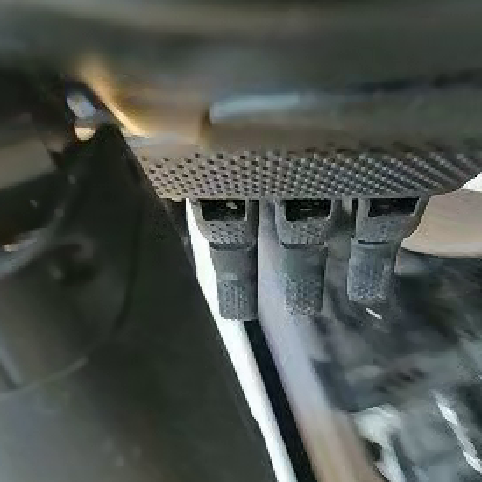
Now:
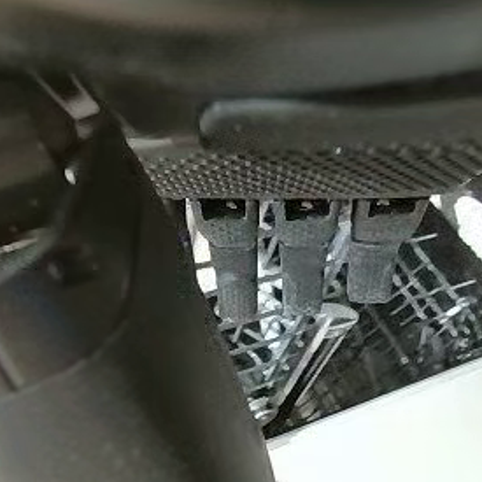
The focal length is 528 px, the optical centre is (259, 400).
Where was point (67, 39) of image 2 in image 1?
on the gripper
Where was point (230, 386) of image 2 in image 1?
on the gripper
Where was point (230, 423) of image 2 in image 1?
on the gripper
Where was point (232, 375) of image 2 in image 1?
on the gripper
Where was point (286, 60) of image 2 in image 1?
on the gripper
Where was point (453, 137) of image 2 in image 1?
on the gripper
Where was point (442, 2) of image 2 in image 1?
on the gripper
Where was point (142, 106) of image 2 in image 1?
on the gripper
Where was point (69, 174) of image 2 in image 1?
on the gripper
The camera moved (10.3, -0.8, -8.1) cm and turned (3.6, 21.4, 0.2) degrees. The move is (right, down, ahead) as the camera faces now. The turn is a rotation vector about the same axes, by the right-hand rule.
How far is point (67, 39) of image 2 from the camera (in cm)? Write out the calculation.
In image 1: it moves with the camera, so can't triangulate
Depth: about 4.6 cm
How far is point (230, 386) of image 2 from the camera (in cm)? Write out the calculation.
In image 1: it moves with the camera, so can't triangulate
Depth: about 6.8 cm
